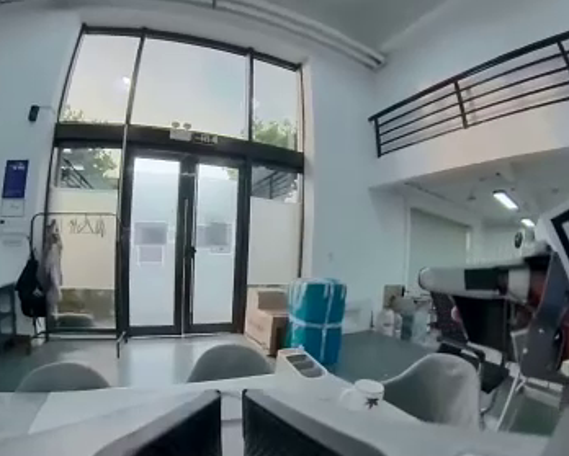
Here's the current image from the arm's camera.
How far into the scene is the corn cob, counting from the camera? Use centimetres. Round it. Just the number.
corn cob not found

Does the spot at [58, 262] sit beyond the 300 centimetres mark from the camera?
no

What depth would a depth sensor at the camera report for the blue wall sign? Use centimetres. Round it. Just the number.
165

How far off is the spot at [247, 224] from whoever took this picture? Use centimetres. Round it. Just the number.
326

